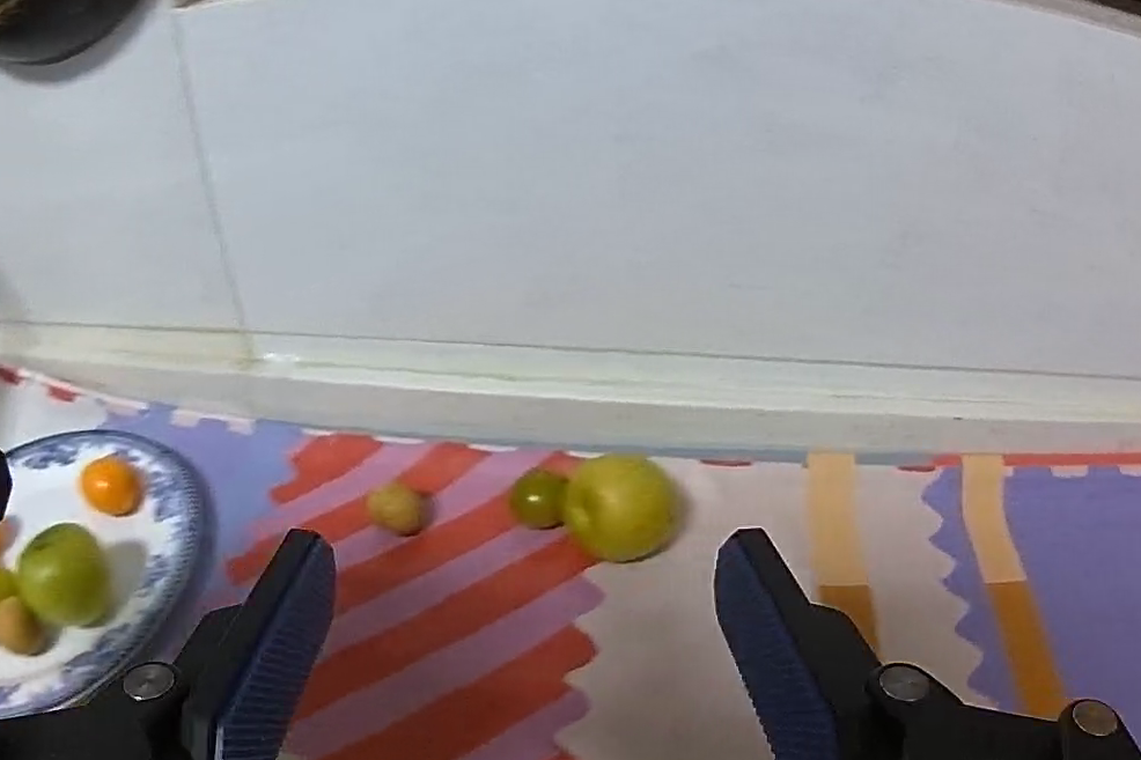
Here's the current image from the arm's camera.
For grasp planning: is the width of the green apple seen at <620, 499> less than 7 centimeters? Answer yes or no.
Yes.
is the green apple left or right of the blue-patterned plate seen at <152, 551> in this picture?
Right.
